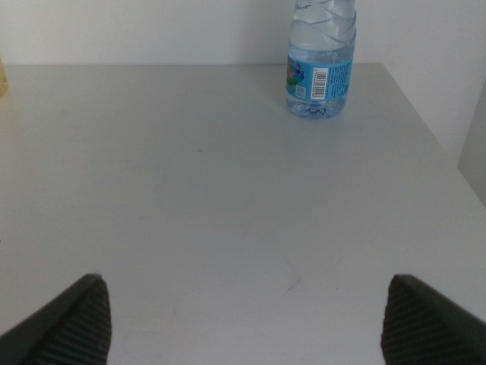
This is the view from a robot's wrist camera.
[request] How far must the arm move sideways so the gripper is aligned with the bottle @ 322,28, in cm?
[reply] 8.2 centimetres right.
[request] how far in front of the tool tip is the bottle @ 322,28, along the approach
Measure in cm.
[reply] Approximately 34.9 centimetres.
